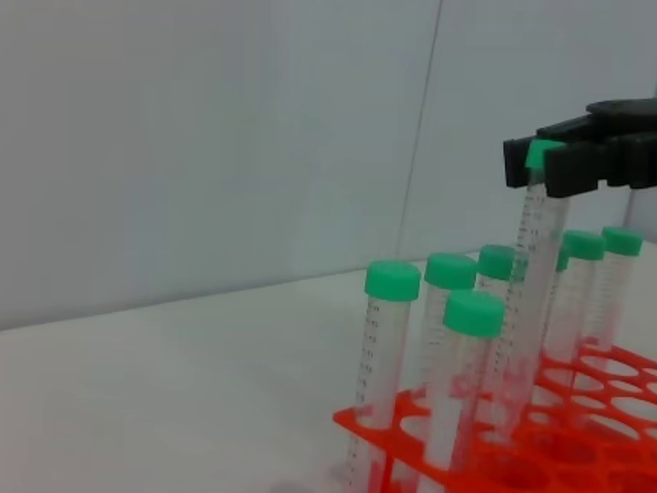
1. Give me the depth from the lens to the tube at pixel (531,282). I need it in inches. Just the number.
14.6
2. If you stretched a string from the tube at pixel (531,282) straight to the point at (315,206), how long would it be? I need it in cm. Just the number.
33.3
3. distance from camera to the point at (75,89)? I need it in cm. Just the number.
51.7
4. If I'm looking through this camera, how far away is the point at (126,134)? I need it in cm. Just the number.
55.1
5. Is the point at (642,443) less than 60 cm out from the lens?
Yes.
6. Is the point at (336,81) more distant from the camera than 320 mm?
Yes.
